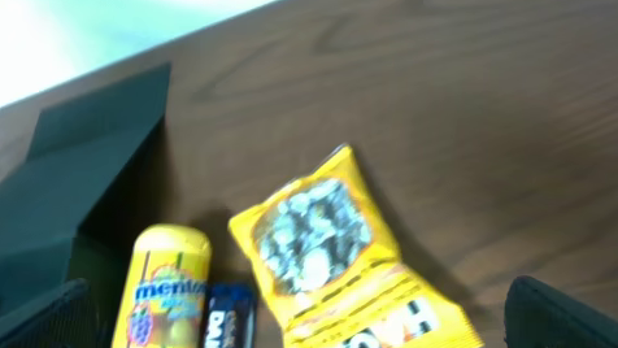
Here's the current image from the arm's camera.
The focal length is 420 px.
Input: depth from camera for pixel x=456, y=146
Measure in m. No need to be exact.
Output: Pixel x=456, y=146 sits about 0.32 meters away.
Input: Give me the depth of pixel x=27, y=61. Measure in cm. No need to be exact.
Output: Close to 53 centimeters.
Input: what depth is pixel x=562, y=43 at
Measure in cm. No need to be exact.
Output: Around 32 centimeters.
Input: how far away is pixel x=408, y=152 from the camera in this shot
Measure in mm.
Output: 327 millimeters.
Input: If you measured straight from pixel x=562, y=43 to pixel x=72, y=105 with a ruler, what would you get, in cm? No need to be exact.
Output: Just about 53 centimeters.
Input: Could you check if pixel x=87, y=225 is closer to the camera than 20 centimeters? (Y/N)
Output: N
